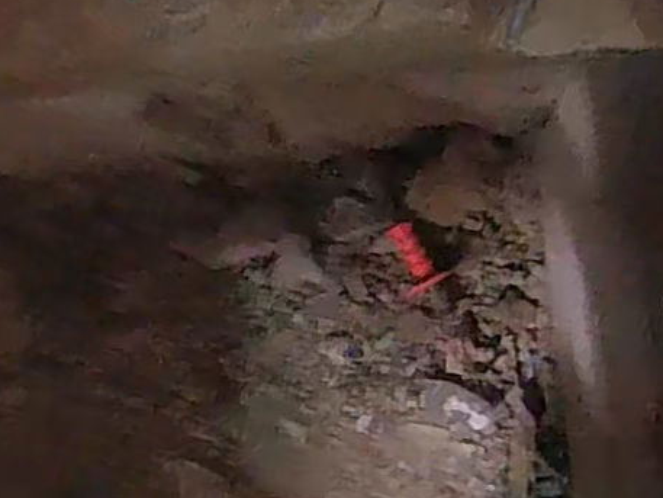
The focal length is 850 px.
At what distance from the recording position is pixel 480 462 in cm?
116.5

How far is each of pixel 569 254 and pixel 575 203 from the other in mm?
72

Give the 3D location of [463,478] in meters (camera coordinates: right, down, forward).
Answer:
(0.186, 0.322, 1.173)

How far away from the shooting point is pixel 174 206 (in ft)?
3.991

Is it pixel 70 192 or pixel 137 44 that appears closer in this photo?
pixel 137 44

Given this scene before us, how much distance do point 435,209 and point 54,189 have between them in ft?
1.736

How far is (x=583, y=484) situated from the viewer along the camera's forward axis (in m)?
1.149

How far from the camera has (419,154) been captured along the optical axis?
46.41 inches

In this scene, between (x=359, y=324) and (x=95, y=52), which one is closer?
(x=95, y=52)

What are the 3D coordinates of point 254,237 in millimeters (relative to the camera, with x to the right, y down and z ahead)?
(-106, -16, 1206)

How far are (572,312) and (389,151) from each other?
1.127 ft

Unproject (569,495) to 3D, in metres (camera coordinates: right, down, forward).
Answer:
(0.327, 0.339, 1.133)

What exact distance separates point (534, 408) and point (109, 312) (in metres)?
0.623

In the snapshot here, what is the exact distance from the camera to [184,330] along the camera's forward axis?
1241mm

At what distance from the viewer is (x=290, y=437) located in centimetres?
122.0

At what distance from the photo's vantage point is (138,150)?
47.08 inches

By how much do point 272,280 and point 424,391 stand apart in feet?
0.871

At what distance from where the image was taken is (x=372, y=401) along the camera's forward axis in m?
1.200

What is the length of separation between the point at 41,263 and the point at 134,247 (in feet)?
0.430

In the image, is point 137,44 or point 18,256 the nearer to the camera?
point 137,44

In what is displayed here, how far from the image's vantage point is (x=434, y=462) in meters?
1.186
